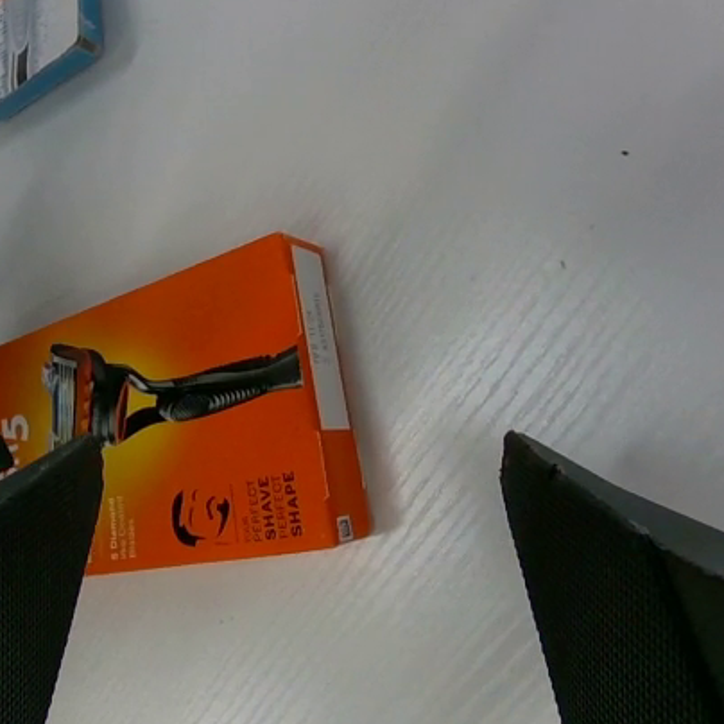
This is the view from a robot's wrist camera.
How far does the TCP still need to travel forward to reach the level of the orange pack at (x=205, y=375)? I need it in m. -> Close to 0.067 m.
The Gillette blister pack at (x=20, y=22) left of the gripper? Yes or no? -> Yes.
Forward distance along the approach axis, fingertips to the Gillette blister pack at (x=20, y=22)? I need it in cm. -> 23.8 cm or so.
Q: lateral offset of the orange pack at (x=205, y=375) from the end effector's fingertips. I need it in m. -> Roughly 0.032 m left for the orange pack at (x=205, y=375).
